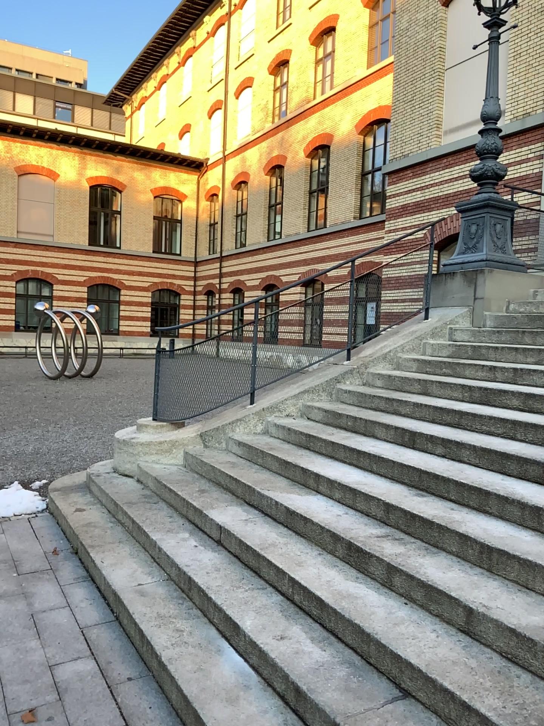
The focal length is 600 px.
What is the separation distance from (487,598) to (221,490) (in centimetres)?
235

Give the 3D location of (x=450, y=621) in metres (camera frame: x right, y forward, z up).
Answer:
(0.74, 2.49, -1.10)

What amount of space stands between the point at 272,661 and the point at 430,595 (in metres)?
0.74

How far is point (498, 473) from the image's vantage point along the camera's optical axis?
3369 millimetres

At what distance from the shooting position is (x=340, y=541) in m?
3.25

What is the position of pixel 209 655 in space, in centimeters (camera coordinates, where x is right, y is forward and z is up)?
(-28, 275, -137)

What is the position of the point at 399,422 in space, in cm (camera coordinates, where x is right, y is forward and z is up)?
(93, 434, -49)

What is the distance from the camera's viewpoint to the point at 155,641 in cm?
285

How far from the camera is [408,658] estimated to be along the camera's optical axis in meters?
2.29

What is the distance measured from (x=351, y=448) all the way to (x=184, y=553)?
4.66 feet

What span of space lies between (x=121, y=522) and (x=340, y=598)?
7.28 ft

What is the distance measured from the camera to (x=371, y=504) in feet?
11.7

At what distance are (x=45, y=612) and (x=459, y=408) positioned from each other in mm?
2972

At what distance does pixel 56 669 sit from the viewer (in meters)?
2.88

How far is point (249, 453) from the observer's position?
4.83 meters

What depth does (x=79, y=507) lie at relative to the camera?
4.97 metres

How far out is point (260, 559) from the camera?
331 cm
